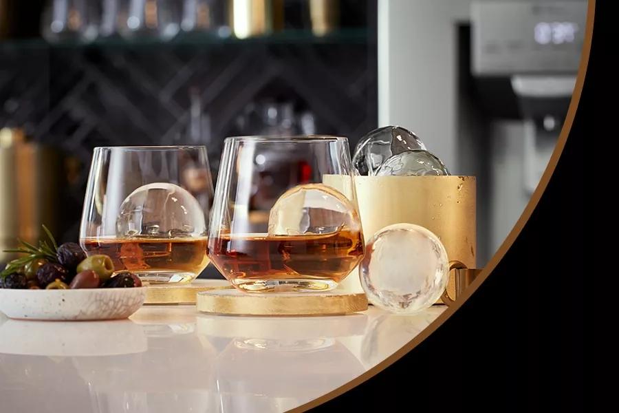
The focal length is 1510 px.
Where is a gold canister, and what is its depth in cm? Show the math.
Location: (423, 211)
Edge pixels: (358, 203), (474, 221)
Size in the image = sqrt((474 - 358)^2 + (221 - 203)^2) = 117 px
True size ≈ 7.8 cm
Distance from the camera = focal length * true size / size in the image = 1510 * 7.8 / 117 = 100.7 cm
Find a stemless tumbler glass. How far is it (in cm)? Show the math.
Location: (285, 213)
Edge pixels: (283, 290), (288, 138)
Size in the image = sqrt((288 - 283)^2 + (290 - 138)^2) = 152 px
True size ≈ 9.7 cm
Distance from the camera = focal length * true size / size in the image = 1510 * 9.7 / 152 = 96.4 cm
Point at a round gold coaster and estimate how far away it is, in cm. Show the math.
Location: (279, 303)
Edge pixels: (195, 303), (366, 304)
Size in the image = sqrt((366 - 195)^2 + (304 - 303)^2) = 171 px
True size ≈ 10.6 cm
Distance from the camera = focal length * true size / size in the image = 1510 * 10.6 / 171 = 93.6 cm
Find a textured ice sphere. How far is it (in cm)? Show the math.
Location: (312, 211)
Edge pixels: (269, 214), (355, 209)
Size in the image = sqrt((355 - 269)^2 + (214 - 209)^2) = 86 px
True size ≈ 5.5 cm
Distance from the camera = focal length * true size / size in the image = 1510 * 5.5 / 86 = 96.6 cm
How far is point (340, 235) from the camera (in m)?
0.952
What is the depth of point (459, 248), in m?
1.008
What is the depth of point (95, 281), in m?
0.935
